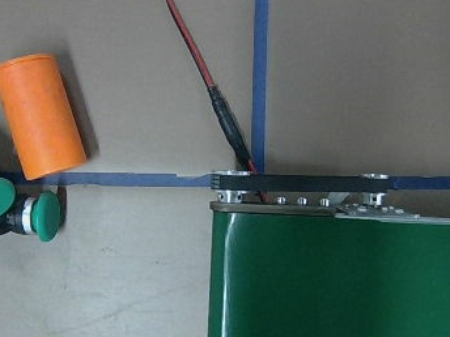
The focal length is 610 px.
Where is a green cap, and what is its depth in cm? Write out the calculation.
Position in the image: (47, 207)
Endpoints: (46, 192), (46, 240)
Apparent span = 240 - 192 = 48 px
Physical span ≈ 3.7 cm
Depth = focal length * physical span / apparent span = 610 * 3.7 / 48 = 47.0 cm
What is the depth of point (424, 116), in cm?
45.5
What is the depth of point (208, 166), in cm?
46.5
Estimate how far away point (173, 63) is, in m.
0.453
